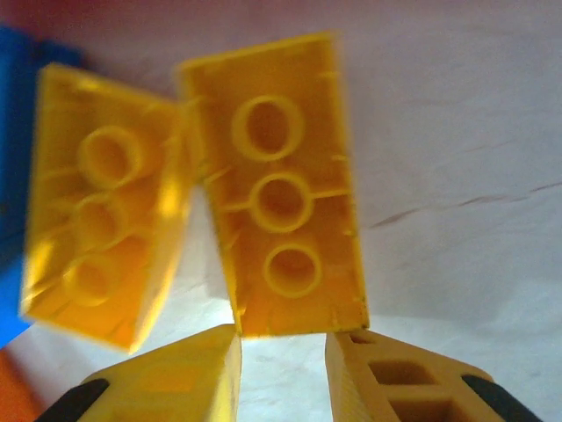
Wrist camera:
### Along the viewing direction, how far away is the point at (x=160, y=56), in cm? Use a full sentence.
From the lens, the point at (x=160, y=56) is about 9.0 cm away.

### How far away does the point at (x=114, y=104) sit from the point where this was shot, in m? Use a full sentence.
The point at (x=114, y=104) is at a depth of 0.076 m.

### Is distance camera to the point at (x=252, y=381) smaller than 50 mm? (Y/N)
N

